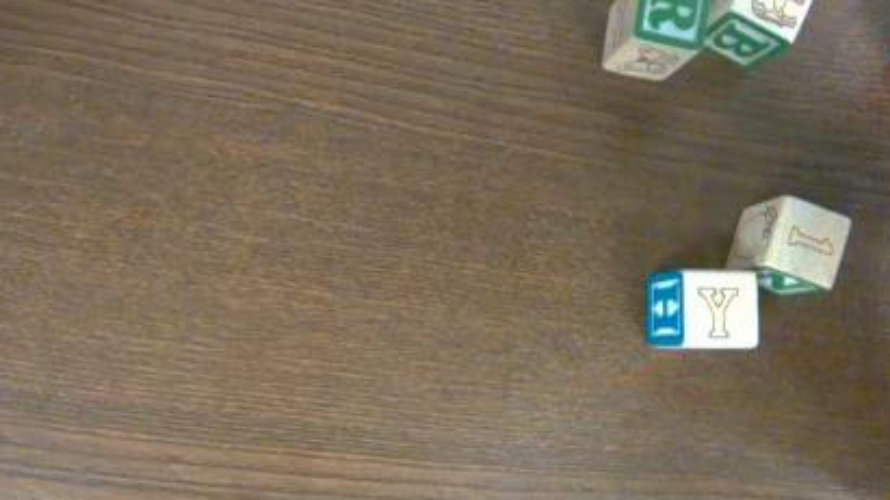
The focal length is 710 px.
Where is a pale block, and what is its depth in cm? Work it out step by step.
Location: (702, 301)
Edges: (702, 271), (702, 347)
Size in the image = 347 - 271 = 76 px
Actual size ~ 2.9 cm
Depth = focal length * actual size / size in the image = 710 * 2.9 / 76 = 27.1 cm
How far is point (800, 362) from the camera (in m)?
0.306
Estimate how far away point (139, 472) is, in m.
0.282
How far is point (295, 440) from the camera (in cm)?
28.8
